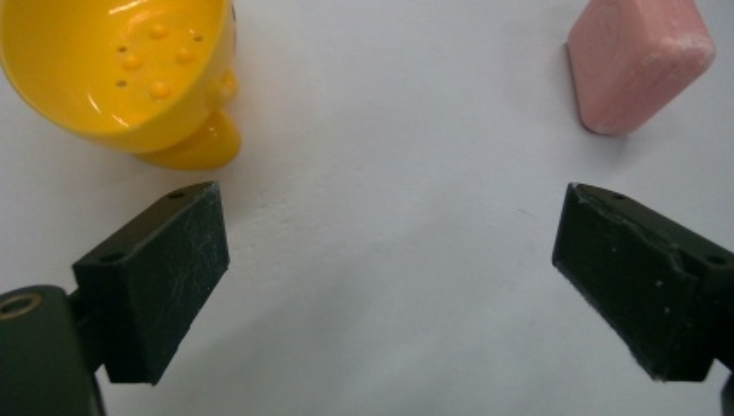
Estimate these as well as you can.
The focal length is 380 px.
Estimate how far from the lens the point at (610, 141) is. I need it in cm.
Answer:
18.0 centimetres
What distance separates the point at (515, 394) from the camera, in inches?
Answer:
5.1 inches
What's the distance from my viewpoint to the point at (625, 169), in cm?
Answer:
17.3 centimetres
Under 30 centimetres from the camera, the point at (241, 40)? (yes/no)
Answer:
yes
